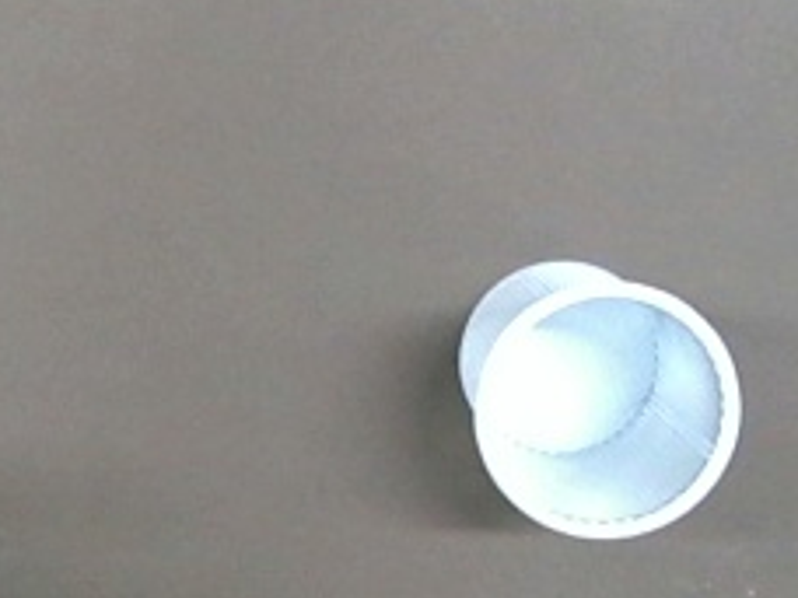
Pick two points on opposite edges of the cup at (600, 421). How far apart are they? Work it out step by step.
Actual size ~ 9.4 cm
Opposite edges: (600, 271), (600, 536)
Apparent size = 536 - 271 = 265 px
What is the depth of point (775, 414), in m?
0.555
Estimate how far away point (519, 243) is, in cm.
54.8
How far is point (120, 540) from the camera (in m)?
0.569
